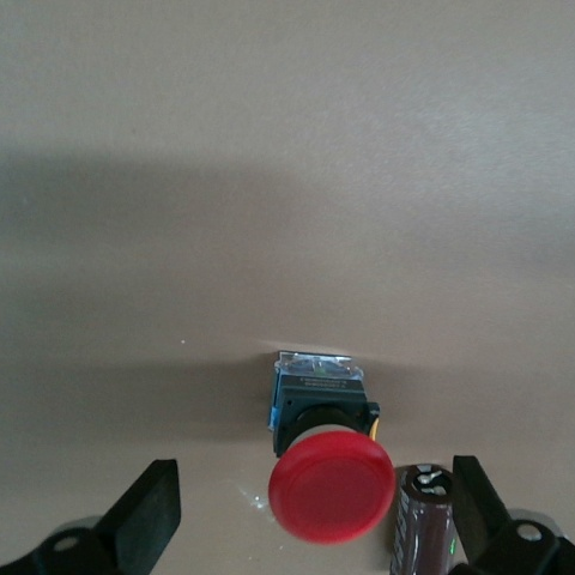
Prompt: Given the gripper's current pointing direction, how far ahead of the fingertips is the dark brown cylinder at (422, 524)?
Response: 4.7 centimetres.

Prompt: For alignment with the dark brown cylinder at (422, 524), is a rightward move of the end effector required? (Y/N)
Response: Y.

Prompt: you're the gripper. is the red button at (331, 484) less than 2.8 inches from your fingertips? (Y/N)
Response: Y.

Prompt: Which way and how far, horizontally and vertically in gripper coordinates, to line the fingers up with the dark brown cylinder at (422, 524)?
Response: 4.5 centimetres right, 5.0 centimetres down.

